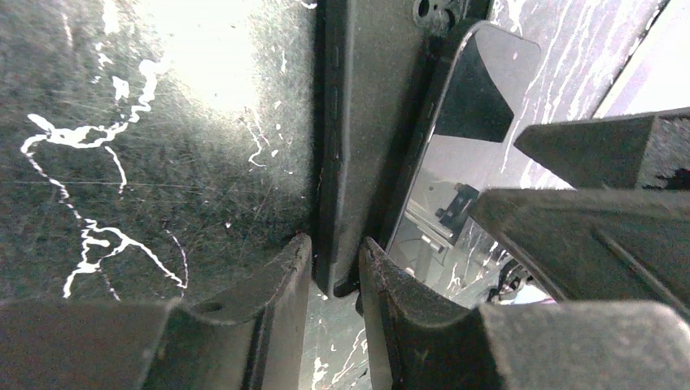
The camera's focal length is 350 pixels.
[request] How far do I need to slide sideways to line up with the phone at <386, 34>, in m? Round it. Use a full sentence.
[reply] Compared with the fingertips, the phone at <386, 34> sits off to the side by 0.02m right.
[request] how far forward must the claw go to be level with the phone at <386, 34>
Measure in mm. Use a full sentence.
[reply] Ignoring sideways offset, the phone at <386, 34> is ahead of the fingertips along the approach axis by 35mm.
